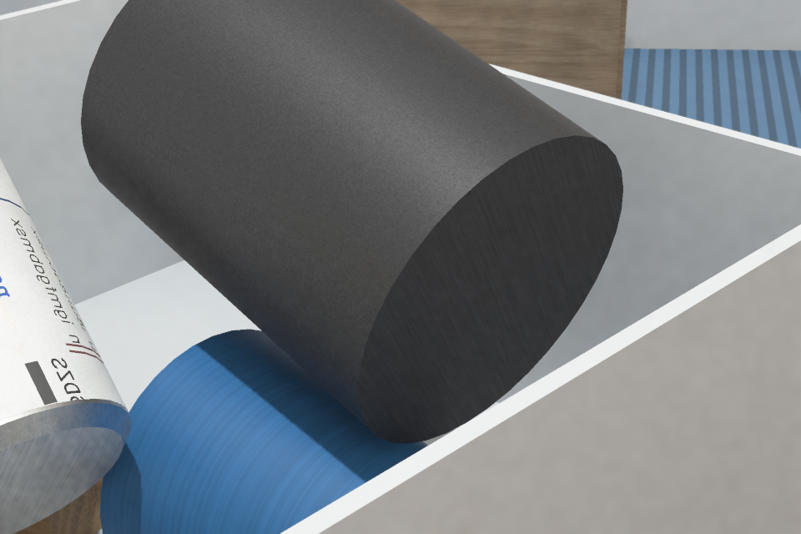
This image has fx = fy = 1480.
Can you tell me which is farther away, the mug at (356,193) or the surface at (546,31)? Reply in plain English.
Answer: Farther: the surface at (546,31)
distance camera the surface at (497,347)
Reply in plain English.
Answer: Roughly 36.6 cm from the viewpoint.
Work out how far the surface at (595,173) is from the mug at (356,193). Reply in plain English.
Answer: approx 6.2 cm
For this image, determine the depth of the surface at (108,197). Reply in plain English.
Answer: Somewhere near 57.1 cm.
